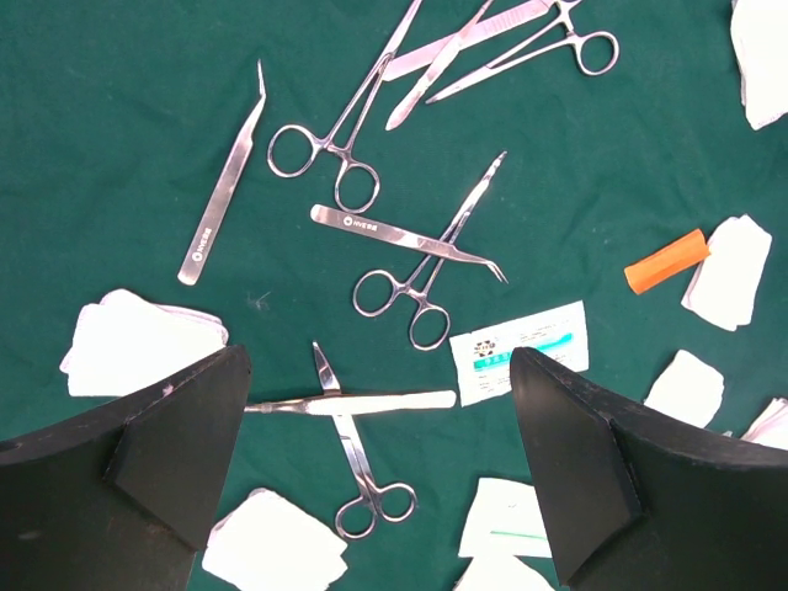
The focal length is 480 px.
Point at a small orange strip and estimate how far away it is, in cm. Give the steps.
Position in the image: (687, 251)
Edge pixels: (629, 283), (704, 242)
Size in pixels = sqrt((704 - 629)^2 + (283 - 242)^2) = 85 px
Physical size ≈ 6.0 cm
Distance from the camera = focal length * physical size / size in pixels = 480 * 6.0 / 85 = 33.9 cm
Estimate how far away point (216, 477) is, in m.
0.124
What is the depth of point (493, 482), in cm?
32.5
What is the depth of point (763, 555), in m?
0.052
